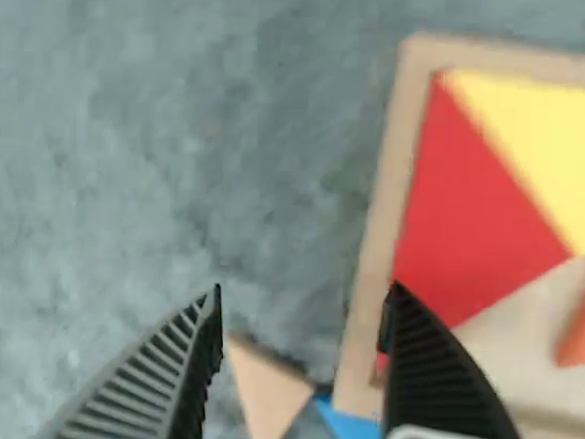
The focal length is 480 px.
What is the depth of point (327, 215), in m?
0.162
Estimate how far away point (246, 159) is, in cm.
16.4
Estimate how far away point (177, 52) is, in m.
0.164
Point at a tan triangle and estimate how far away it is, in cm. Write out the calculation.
Location: (269, 394)
Endpoints: (242, 401), (309, 383)
Apparent size = √((309 − 242)² + (401 − 383)²) = 69 px
Actual size ≈ 2.3 cm
Distance from the camera = focal length × actual size / apparent size = 480 × 2.3 / 69 = 16.0 cm
